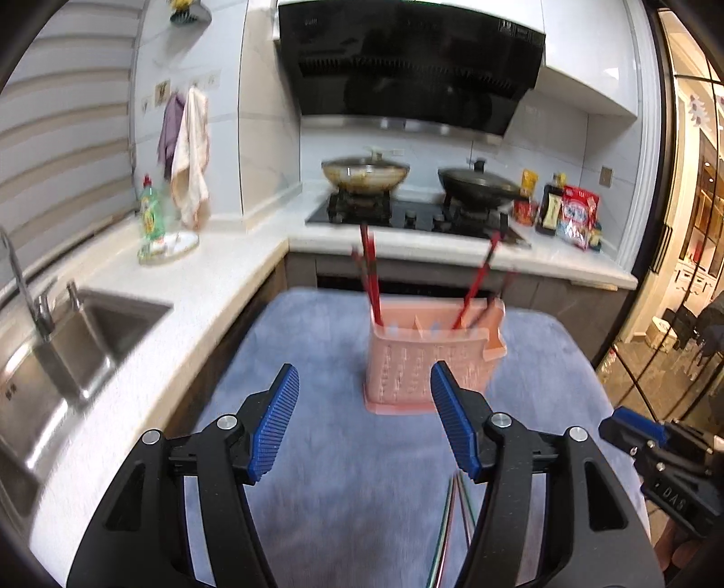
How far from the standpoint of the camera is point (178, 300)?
465mm

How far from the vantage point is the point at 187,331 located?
393 mm

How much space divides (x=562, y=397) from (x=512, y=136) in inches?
46.60

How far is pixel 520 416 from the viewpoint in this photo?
354 millimetres

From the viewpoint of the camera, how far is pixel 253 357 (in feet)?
1.438

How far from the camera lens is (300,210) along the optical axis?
0.999m

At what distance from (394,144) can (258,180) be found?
0.649 meters

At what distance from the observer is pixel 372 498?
25.9 centimetres

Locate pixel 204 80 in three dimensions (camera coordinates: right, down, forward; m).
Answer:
(-0.455, -0.614, 0.523)

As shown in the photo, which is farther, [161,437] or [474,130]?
[474,130]

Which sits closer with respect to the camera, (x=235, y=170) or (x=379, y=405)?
(x=379, y=405)

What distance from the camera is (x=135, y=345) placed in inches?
13.55

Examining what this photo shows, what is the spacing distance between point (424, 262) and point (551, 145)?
1027mm

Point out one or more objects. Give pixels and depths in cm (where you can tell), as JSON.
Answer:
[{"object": "pink slotted utensil holder", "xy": [429, 361]}, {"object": "blue-grey cloth", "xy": [344, 452], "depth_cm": 31.0}, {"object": "steel sink", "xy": [59, 357]}, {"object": "detergent bottle", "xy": [151, 217], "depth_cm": 70.2}]

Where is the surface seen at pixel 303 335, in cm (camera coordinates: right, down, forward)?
(-10.7, 7.7, 49.5)

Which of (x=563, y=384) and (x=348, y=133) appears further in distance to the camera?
(x=348, y=133)

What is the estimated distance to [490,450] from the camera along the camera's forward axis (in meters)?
0.062

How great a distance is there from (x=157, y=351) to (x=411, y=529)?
433 millimetres
